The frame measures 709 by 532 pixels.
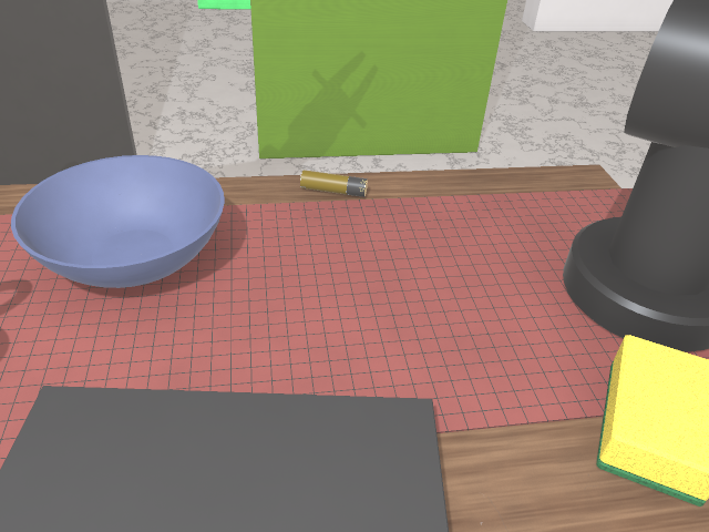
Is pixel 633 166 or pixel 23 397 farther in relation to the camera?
pixel 633 166

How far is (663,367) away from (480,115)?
1.641m

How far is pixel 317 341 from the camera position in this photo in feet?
1.458

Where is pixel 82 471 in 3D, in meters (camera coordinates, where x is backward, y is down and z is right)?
(-0.330, 0.112, -0.149)

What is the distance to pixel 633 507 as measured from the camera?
14.02 inches

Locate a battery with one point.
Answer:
[334,183]

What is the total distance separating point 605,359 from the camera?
445 millimetres

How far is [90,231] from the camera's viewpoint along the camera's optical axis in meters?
0.520

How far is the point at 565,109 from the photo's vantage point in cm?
233.0

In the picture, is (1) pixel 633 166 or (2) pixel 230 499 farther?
(1) pixel 633 166

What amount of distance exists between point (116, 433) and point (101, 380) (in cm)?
6.9

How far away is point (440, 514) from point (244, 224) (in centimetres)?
32.4

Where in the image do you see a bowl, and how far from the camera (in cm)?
(120, 220), 53.6 cm

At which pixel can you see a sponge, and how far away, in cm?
(657, 420), 36.3 cm

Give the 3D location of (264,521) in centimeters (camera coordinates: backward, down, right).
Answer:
(-31.3, 13.3, -4.7)

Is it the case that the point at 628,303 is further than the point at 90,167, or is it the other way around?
the point at 90,167

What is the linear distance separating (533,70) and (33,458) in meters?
2.667

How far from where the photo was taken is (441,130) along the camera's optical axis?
1.942 metres

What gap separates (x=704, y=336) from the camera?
44.1 cm

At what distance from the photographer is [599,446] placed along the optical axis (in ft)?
1.251
